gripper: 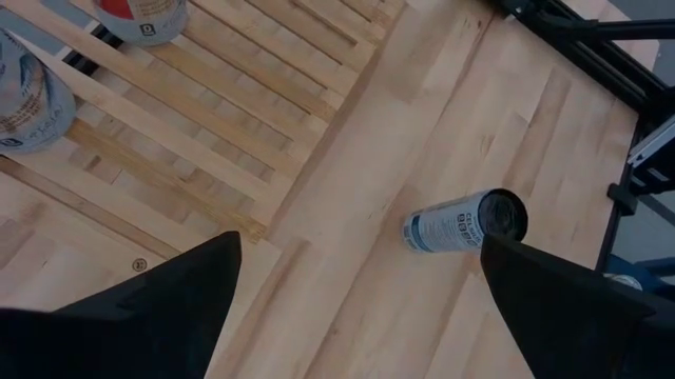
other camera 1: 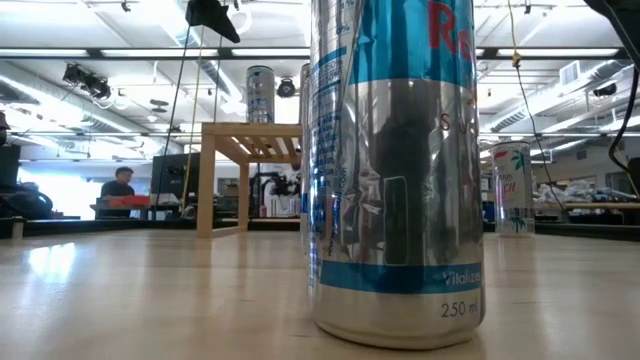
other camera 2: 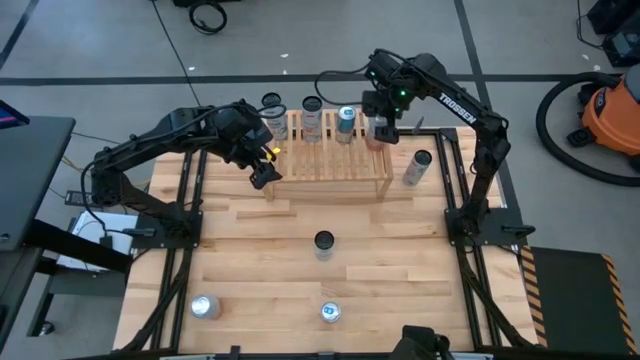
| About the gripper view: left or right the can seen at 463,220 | right |
